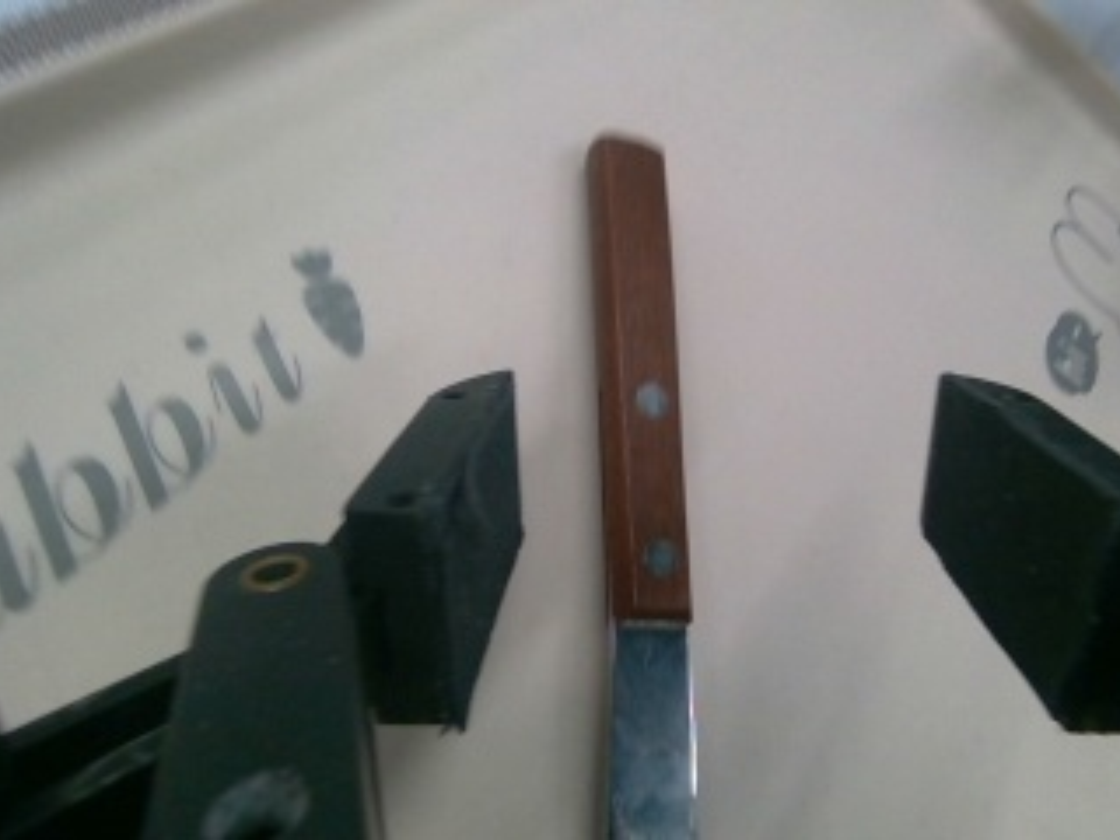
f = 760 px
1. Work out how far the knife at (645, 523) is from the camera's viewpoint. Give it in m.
Around 0.128 m
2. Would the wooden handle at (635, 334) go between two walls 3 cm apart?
Yes
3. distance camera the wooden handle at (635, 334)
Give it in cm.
Around 14.1 cm
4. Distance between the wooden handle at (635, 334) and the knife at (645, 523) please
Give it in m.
Around 0.036 m
